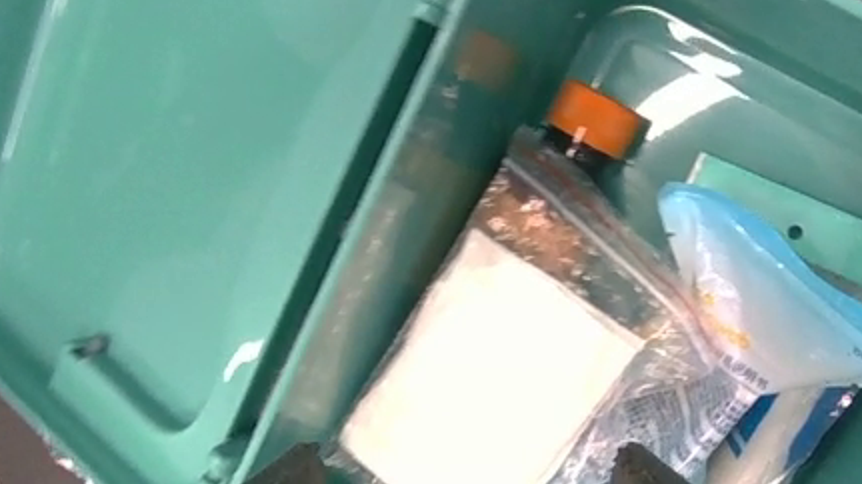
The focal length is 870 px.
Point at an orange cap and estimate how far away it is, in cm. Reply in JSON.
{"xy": [589, 115], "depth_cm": 27.6}
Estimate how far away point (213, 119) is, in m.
0.268
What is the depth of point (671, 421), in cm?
25.2
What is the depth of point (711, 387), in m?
0.238
